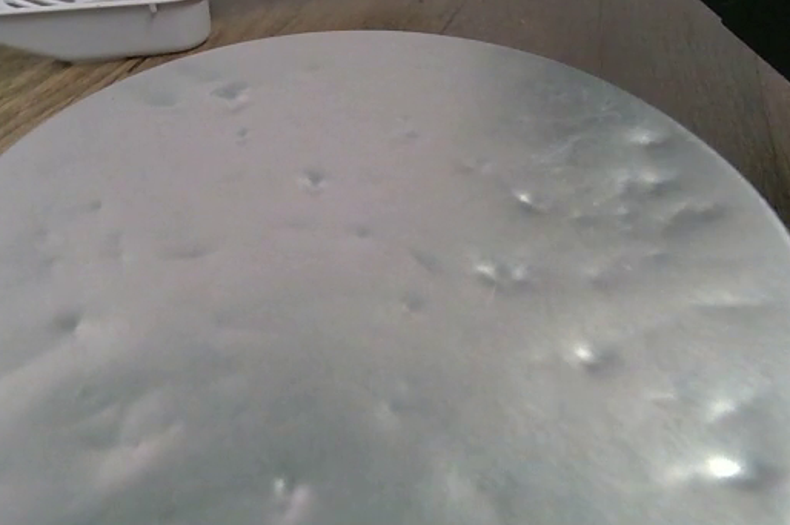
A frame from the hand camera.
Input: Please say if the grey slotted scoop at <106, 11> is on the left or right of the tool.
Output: Left.
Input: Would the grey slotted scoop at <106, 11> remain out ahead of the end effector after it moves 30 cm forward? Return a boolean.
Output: False
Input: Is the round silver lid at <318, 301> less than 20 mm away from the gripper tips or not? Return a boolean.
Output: False
